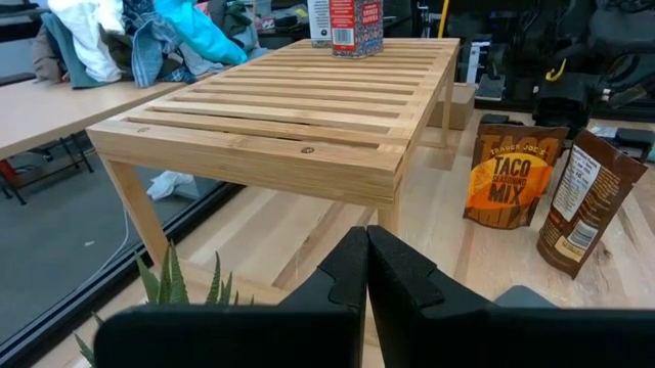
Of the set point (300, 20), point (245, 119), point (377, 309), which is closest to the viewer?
point (377, 309)

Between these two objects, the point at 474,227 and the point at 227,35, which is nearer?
the point at 474,227

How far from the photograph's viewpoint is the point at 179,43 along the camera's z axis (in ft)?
4.034

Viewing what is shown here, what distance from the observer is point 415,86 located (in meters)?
0.309

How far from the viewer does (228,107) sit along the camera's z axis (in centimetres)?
28.4

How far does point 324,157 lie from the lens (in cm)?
19.5

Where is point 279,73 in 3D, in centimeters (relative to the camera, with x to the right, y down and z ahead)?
(-5.9, -13.4, 38.4)

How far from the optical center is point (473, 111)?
27.15 inches

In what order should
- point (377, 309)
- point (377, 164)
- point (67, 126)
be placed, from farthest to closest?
point (67, 126) → point (377, 164) → point (377, 309)

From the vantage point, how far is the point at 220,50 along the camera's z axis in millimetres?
1296

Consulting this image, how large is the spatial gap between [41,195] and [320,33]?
2838 millimetres

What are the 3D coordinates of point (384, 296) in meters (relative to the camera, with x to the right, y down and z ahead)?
(0.013, 0.027, 0.082)

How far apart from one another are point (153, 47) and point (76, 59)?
1.095 feet

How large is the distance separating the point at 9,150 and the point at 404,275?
104.2 centimetres

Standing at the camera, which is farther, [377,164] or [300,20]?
[300,20]

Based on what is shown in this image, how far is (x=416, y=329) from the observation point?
0.197ft

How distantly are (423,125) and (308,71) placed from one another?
181 millimetres

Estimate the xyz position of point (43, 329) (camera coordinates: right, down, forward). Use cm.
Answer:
(-26.8, 13.2, 30.6)

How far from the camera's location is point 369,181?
187 mm

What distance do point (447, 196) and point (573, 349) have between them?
17.33 inches

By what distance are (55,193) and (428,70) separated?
9.640 feet

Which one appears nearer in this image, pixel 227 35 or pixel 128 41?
pixel 128 41

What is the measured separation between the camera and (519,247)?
0.365 metres
